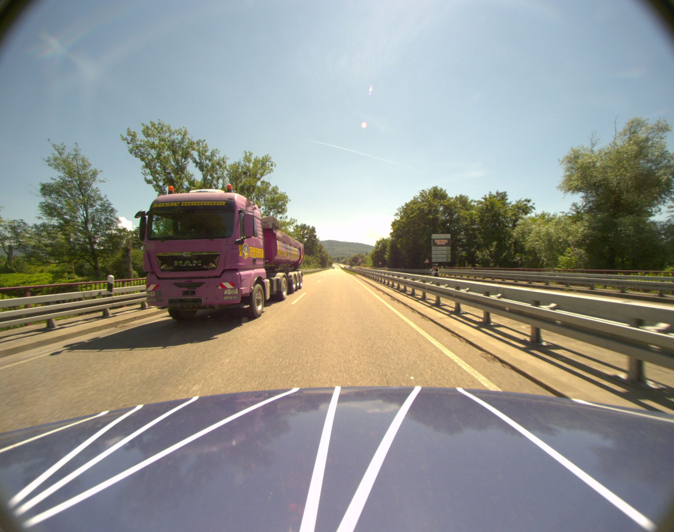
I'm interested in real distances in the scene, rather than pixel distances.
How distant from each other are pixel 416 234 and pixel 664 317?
129ft

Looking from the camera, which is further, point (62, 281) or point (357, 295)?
point (62, 281)

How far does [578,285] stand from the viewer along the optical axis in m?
13.0

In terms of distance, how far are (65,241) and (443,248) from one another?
186ft

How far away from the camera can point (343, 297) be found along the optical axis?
485 inches

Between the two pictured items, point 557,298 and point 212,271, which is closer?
point 212,271

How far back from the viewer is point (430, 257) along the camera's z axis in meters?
39.7

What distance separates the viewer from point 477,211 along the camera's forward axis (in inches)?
1354

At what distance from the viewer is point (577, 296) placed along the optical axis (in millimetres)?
12396

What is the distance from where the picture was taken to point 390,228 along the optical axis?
64.9 meters

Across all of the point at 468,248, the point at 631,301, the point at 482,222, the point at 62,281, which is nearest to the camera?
the point at 631,301

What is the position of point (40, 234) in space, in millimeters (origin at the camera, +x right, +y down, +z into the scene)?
(-43622, -5056, 34713)

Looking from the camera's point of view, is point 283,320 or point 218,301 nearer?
point 218,301

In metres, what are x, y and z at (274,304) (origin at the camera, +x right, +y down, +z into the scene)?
(-2.81, 1.59, 10.37)

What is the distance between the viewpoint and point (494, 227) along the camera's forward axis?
3179 centimetres

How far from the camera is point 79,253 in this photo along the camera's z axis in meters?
38.1

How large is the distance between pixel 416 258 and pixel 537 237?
23.3 m

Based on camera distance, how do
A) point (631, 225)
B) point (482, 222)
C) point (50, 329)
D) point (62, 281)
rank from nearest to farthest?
point (50, 329), point (631, 225), point (482, 222), point (62, 281)

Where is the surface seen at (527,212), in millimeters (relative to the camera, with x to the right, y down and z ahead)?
(23993, -7148, 30069)

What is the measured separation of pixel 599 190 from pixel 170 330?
125ft

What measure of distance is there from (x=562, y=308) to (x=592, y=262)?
2181 cm

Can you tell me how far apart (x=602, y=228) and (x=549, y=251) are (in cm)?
660

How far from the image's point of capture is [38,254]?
36260 millimetres
